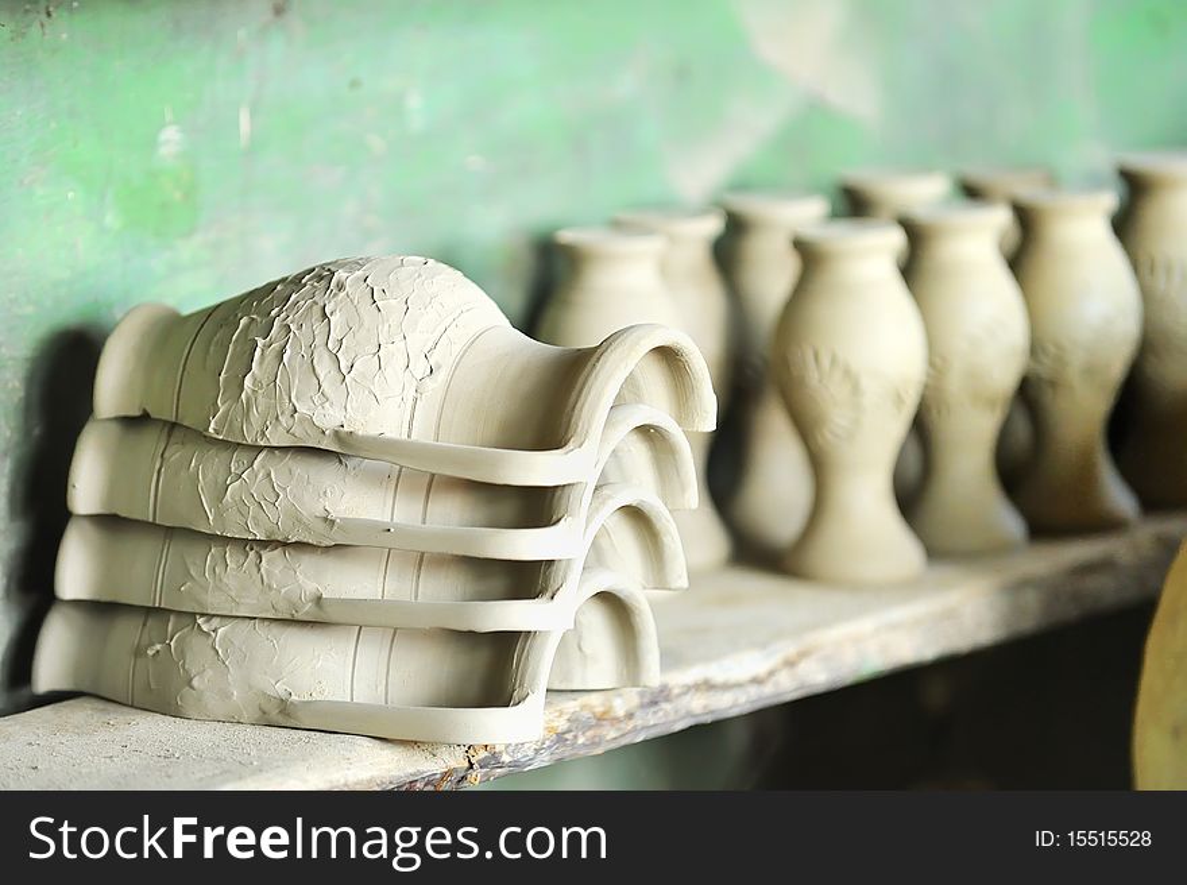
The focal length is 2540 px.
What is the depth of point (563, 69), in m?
1.051
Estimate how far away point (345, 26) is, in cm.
98.2
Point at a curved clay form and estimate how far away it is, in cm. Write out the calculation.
Position in the image: (359, 491)
Opposite edges: (73, 486), (693, 497)
Size in pixels = sqrt((693 - 73)^2 + (497 - 486)^2) = 620 px
Actual size ≈ 21.0 cm
Depth = focal length * actual size / size in pixels = 2540 * 21.0 / 620 = 86.0 cm
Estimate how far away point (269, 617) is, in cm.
86.1
